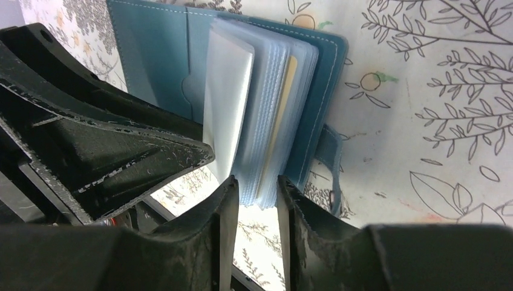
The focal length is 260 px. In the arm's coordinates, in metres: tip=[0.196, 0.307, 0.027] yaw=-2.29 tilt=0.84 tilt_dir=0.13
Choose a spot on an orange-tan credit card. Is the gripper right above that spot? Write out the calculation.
Orange-tan credit card: at (284, 103)
Going straight down, the gripper lands at: (257, 180)
Gap right in the image ≈ 0.014 m
Gap up in the image ≈ 0.046 m
Image right, in the arm's axes = (cos(yaw), sin(yaw)) = (cos(-2.29), sin(-2.29)) = (-0.659, -0.752)
Image up, in the arm's axes = (-sin(yaw), cos(yaw)) = (0.752, -0.659)
Move = gap right · image right + gap up · image up = 0.014 · (-0.659, -0.752) + 0.046 · (0.752, -0.659) = (0.025, -0.041) m
Target = tip + move = (0.196, 0.307) + (0.025, -0.041) = (0.221, 0.266) m
Distance to move = √(0.025² + (-0.041)²) = 0.048 m
Lined up (within 0.02 m)? 0.048 ≥ 0.02, so no
